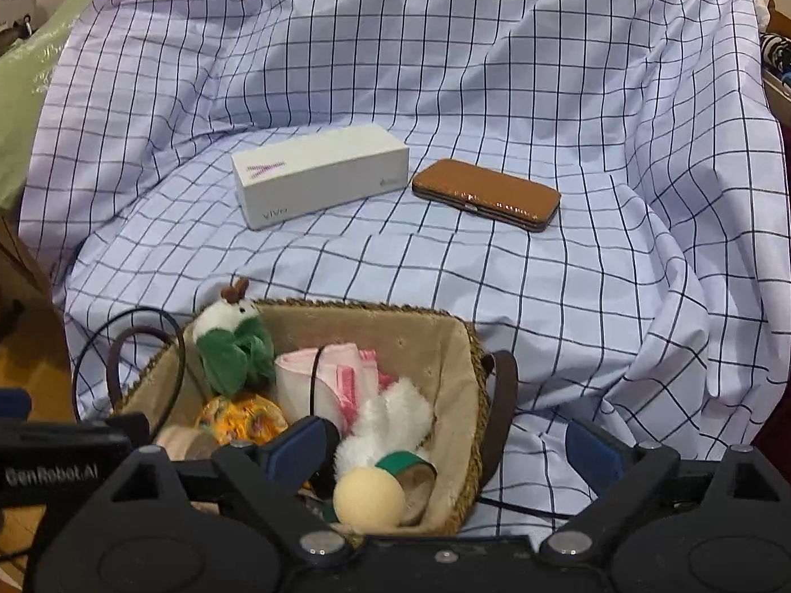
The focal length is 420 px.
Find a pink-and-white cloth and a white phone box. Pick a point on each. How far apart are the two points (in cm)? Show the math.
Pink-and-white cloth: pixel (324, 376), depth ~ 28.1 cm
White phone box: pixel (319, 178), depth ~ 39.1 cm
Difference in the image plane ~ 18.4 cm
Depth difference = 39.1 - 28.1 = 11.0 cm
Distance = sqrt(difference in the image plane**2 + depth difference**2) = sqrt(18.4**2 + 11.0**2) = 21.4 cm
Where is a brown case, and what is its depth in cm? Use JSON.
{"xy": [486, 195], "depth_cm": 41.8}
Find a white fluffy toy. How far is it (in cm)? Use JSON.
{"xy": [387, 416], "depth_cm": 26.9}
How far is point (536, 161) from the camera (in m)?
0.54
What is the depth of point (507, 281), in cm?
34.8
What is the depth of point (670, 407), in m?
0.31
